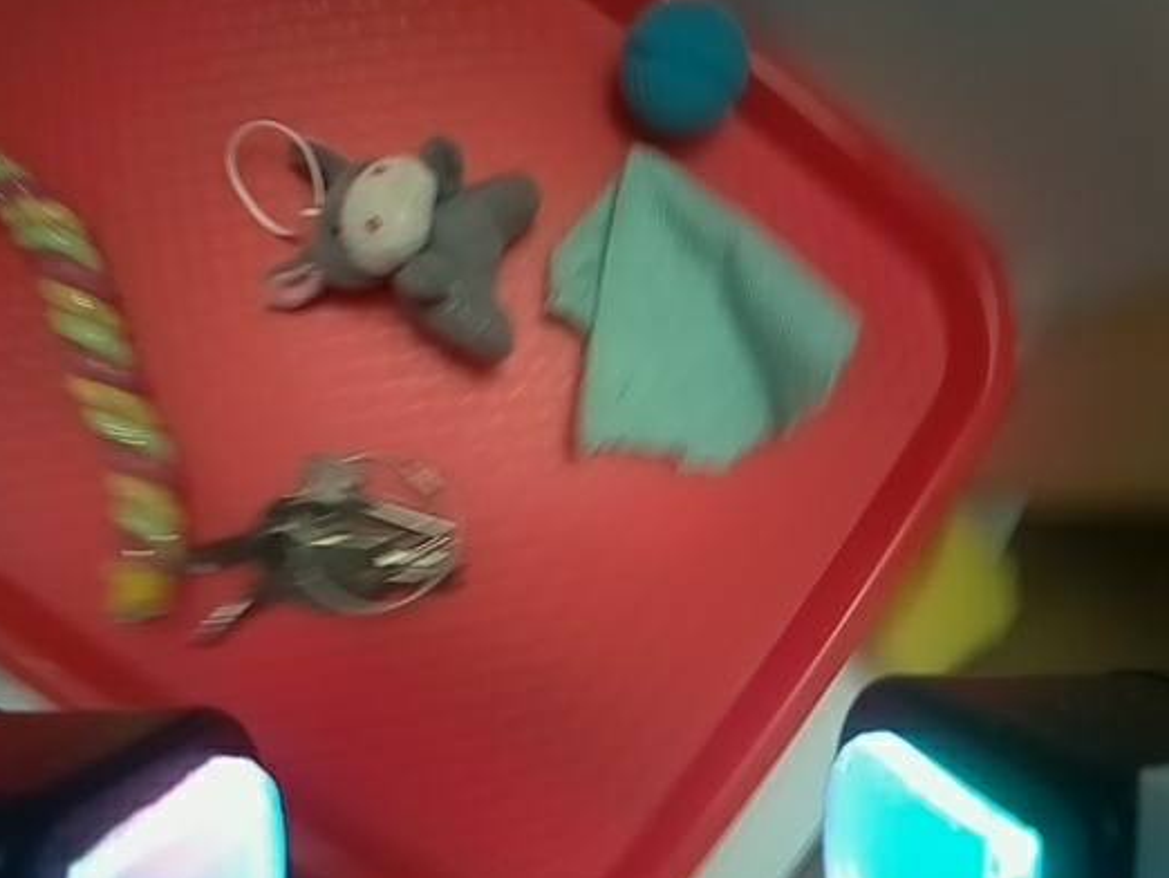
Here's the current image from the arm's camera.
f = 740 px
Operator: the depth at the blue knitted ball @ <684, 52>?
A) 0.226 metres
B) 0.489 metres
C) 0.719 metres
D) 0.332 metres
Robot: A) 0.226 metres
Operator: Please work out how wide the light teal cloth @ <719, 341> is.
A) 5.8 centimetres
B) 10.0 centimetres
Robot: B) 10.0 centimetres
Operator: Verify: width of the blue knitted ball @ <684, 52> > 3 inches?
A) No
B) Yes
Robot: A) No
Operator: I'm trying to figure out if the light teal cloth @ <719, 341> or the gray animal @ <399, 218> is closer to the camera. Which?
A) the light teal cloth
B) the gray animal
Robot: B) the gray animal
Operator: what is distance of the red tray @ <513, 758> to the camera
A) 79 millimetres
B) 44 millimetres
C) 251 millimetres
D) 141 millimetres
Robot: C) 251 millimetres
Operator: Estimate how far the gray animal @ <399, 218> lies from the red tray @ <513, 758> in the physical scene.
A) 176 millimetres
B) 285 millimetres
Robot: A) 176 millimetres
